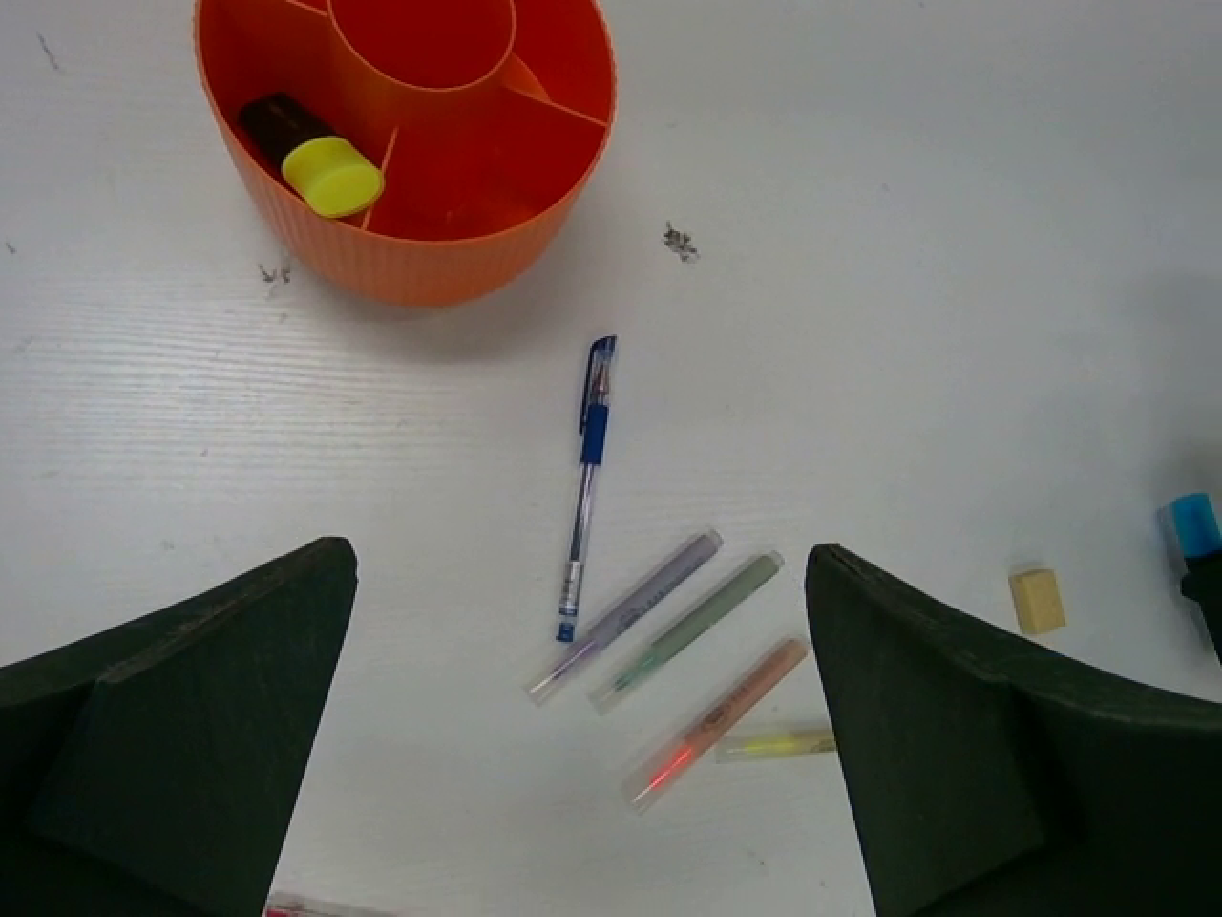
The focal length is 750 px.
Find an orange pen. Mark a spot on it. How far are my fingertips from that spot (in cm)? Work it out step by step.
Where the fingertips would meet: at (575, 555), depth ≈ 14.9 cm
Orange pen: at (669, 765), depth ≈ 35.2 cm
Forward = object depth − fingertip depth = 35.2 − 14.9 = 20.3 cm
Right of the fingertips ≈ 3.7 cm
Down from the fingertips ≈ 12.3 cm
Straight-line distance = √(forward² + right² + down²) = √(20.3² + 3.7² + 12.3²) = 24.0 cm
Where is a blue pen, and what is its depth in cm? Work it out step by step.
Position in the image: (596, 392)
Edge pixels: (569, 641), (602, 339)
Size in pixels = √((602 − 569)² + (641 − 339)²) = 304 px
Real size ≈ 14.6 cm
Depth = focal length × real size / size in pixels = 750 × 14.6 / 304 = 36.0 cm
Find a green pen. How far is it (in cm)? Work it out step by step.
Position in the image: (739, 587)
Edge pixels: (594, 703), (778, 556)
Size in pixels = √((778 − 594)² + (703 − 556)²) = 236 px
Real size ≈ 11.7 cm
Depth = focal length × real size / size in pixels = 750 × 11.7 / 236 = 37.2 cm
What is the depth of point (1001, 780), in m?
0.076
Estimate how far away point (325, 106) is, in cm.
27.9
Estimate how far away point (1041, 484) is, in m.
0.437
